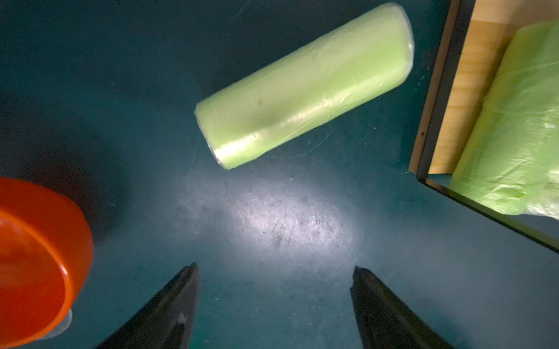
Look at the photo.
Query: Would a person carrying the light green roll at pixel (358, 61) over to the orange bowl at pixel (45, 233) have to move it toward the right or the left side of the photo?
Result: left
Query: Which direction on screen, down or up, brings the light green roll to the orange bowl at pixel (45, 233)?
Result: down
